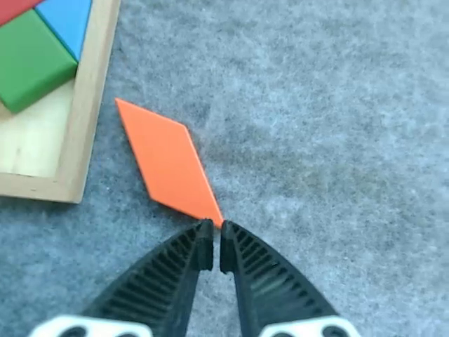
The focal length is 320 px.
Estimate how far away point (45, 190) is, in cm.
12.9
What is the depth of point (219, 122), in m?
0.15
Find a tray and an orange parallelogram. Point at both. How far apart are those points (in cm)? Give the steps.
Tray: at (84, 127), depth ≈ 13.4 cm
Orange parallelogram: at (168, 161), depth ≈ 13.5 cm
Difference in the image plane ≈ 3.8 cm
Depth difference = 13.5 - 13.4 = 0.1 cm
Total distance = √(difference in the image plane² + depth difference²) = √(3.8² + 0.1²) = 3.8 cm
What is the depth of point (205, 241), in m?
0.11
